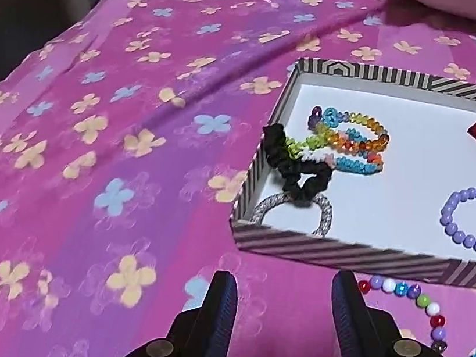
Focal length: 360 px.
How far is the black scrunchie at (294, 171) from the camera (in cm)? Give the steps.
Real size ≈ 6.0 cm
Edge pixels: (261, 143), (320, 193)
Size in pixels = √((320 − 261)² + (193 − 143)²) = 77 px
Depth = focal length × real size / size in pixels = 360 × 6.0 / 77 = 28.1 cm
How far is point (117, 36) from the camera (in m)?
0.53
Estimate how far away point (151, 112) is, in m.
0.35
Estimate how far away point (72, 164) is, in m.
0.31
